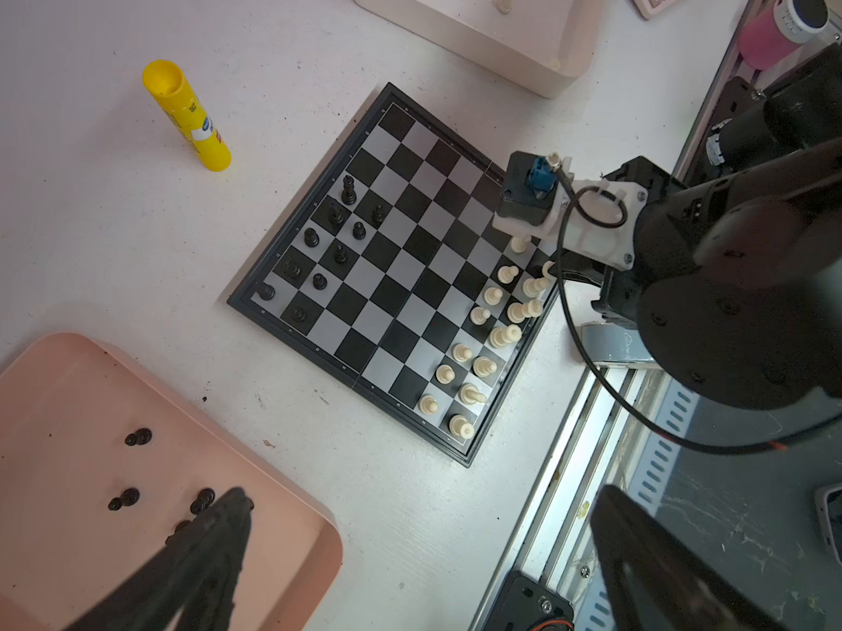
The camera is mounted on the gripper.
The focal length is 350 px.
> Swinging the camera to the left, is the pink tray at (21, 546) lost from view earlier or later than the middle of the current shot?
Later
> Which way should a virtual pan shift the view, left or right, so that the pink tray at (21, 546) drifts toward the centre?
Left
